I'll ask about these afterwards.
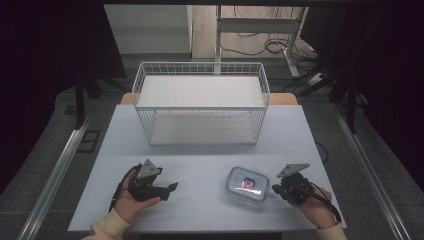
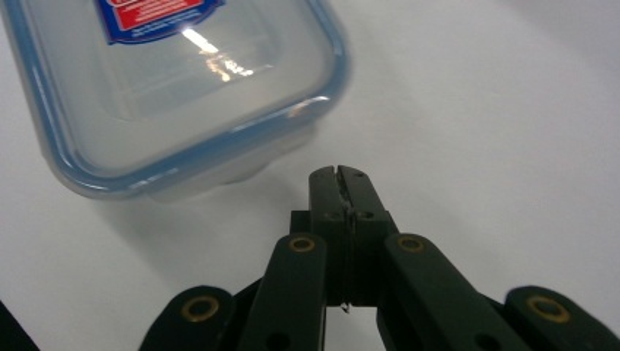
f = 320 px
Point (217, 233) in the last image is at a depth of 14.6 cm.
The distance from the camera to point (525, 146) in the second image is 16.1 cm.
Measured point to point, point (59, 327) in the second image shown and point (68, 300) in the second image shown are 1.1 cm apart.
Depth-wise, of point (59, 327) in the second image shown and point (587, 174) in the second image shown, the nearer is point (59, 327) in the second image shown.
